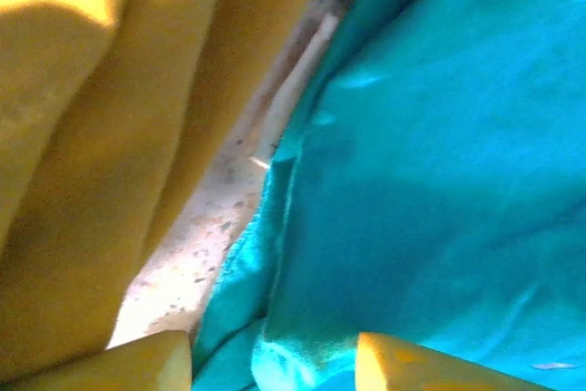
Centering the tool tip on the fabric near [440, 213] calls for a sideways translation of 4.9 cm to the right.
In the pointing direction, the distance still to close between the jaws and the fabric near [440, 213] is 4.4 cm.
In the wrist camera frame, the gripper points at the fabric near [440, 213] by going up.
